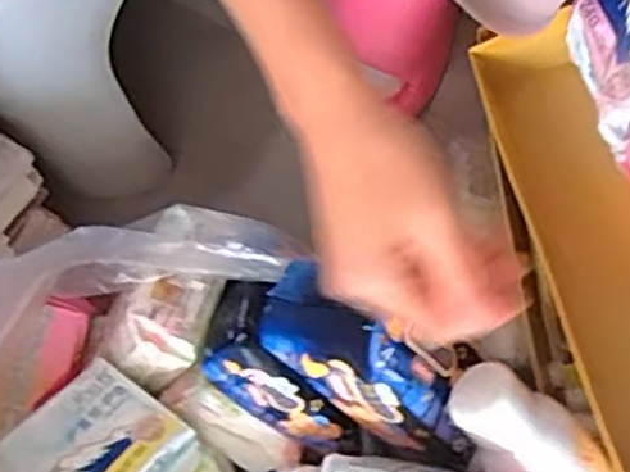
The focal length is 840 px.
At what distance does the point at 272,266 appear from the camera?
21.18 inches

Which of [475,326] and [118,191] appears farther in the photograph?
[118,191]

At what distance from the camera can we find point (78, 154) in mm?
671

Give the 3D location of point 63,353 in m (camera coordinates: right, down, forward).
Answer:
(-0.167, 0.077, 0.613)

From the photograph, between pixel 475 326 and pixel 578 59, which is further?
pixel 578 59

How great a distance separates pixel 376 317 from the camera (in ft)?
1.470

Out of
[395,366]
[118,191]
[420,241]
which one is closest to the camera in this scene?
[420,241]

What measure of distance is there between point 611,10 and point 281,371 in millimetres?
304

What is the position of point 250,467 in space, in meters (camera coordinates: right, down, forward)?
(-0.041, 0.161, 0.624)

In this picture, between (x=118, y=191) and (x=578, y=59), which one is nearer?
(x=578, y=59)

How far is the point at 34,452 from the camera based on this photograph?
0.553m

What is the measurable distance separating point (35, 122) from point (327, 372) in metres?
0.297

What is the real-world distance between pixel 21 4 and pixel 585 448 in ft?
1.396

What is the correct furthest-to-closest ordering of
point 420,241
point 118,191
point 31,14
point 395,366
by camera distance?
point 118,191, point 31,14, point 395,366, point 420,241

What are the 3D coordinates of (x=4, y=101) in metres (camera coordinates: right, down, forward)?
(-0.209, -0.094, 0.600)

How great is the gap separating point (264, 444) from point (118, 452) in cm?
10.7

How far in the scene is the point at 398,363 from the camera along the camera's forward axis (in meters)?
0.451

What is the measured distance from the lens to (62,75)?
1.920ft

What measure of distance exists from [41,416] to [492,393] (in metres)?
0.290

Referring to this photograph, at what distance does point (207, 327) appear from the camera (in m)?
0.560

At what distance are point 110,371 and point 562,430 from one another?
291 millimetres

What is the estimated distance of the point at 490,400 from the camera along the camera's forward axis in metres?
0.440

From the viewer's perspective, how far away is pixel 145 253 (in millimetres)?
545
